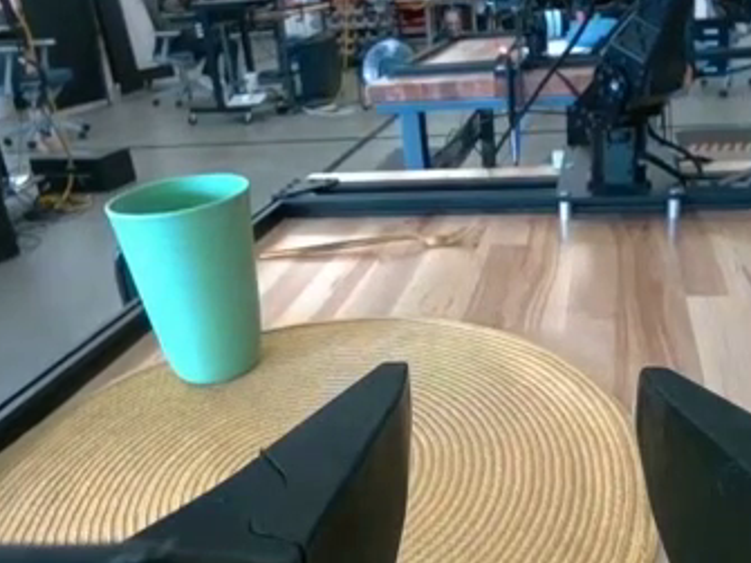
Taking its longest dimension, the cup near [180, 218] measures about 0.135m.
